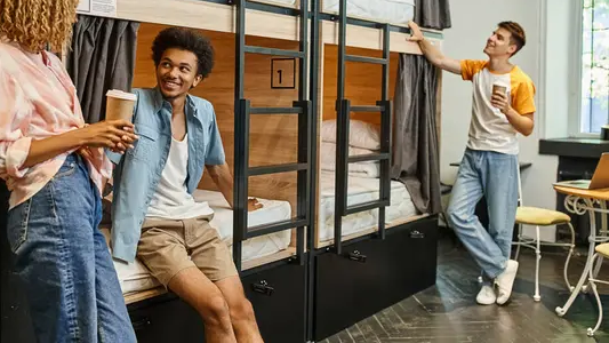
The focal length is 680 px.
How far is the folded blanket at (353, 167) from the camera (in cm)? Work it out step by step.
Opposite edges: (320, 155), (379, 164)
Physical size ≈ 38.1 cm
Size in pixels = √((379 − 320)² + (164 − 155)²) = 60 px
Distance = focal length × physical size / size in pixels = 680 × 38.1 / 60 = 431.8 cm
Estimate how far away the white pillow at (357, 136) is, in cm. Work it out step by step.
Opposite edges: (320, 127), (380, 138)
Physical size ≈ 39.0 cm
Size in pixels = √((380 − 320)² + (138 − 127)²) = 61 px
Distance = focal length × physical size / size in pixels = 680 × 39.0 / 61 = 434.8 cm
